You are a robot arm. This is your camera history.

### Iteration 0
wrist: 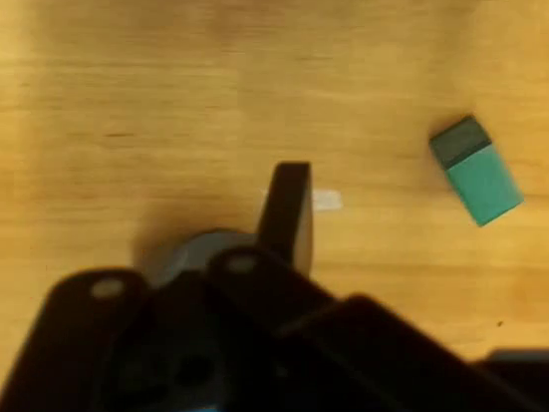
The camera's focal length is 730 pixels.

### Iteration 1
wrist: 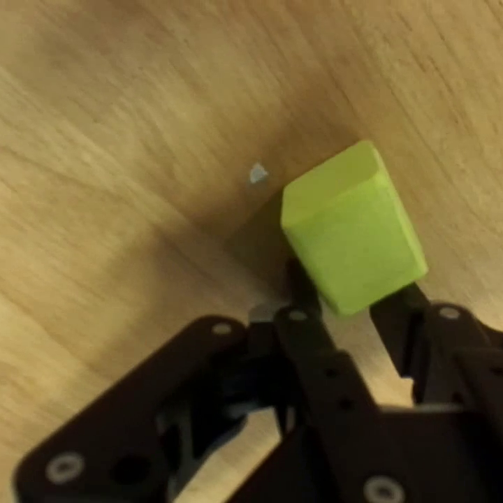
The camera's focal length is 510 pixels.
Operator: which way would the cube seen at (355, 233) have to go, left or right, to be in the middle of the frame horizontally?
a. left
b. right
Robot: a
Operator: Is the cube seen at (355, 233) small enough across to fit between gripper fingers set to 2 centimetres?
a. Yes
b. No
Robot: b
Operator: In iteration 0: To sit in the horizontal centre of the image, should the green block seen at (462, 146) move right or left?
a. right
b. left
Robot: b
